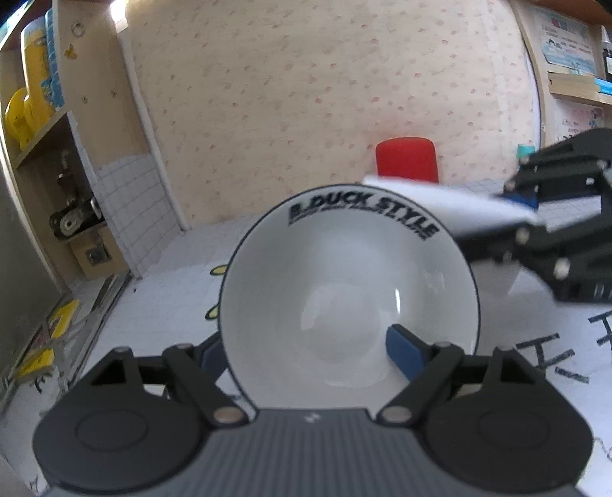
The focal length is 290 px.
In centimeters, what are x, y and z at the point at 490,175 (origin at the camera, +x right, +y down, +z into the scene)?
(27.5, -13.5, 36.0)

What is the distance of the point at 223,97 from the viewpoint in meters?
0.327

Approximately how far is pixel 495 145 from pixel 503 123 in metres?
0.038

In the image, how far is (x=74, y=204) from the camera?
0.348 metres

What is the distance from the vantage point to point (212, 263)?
0.322m

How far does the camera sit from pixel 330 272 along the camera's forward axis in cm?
14.8

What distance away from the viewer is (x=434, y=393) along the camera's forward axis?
6.5 centimetres

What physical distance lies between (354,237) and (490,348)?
109 millimetres

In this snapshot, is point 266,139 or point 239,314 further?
point 266,139

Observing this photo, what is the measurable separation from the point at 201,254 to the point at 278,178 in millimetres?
155

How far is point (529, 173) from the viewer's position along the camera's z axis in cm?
11.8

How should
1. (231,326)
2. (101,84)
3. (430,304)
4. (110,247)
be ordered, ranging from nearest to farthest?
(231,326) → (430,304) → (101,84) → (110,247)

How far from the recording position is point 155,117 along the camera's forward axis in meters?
0.341

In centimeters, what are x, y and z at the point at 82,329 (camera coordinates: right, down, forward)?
(-26.3, 7.6, 23.8)

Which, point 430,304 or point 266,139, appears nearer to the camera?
point 430,304

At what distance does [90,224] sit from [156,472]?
1.402ft

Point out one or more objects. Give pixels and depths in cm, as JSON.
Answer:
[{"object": "white bowl", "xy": [344, 291], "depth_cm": 15.0}, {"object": "red cylinder", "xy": [406, 159], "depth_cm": 30.3}, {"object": "sponge", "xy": [440, 199], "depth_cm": 13.0}]

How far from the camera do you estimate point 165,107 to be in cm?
33.2
